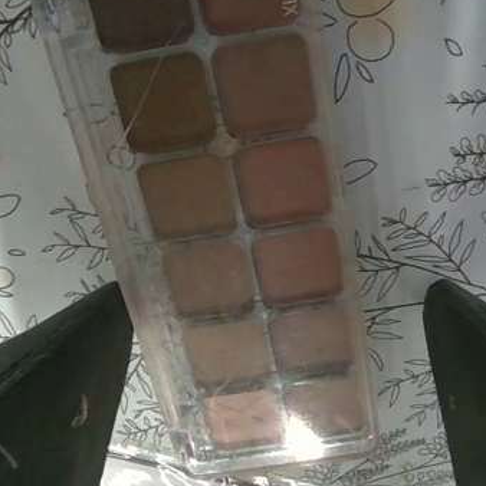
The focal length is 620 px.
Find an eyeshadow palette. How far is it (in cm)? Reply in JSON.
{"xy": [174, 0], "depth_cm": 11.5}
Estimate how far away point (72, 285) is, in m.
0.149
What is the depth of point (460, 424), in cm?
12.0
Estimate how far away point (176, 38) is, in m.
0.118
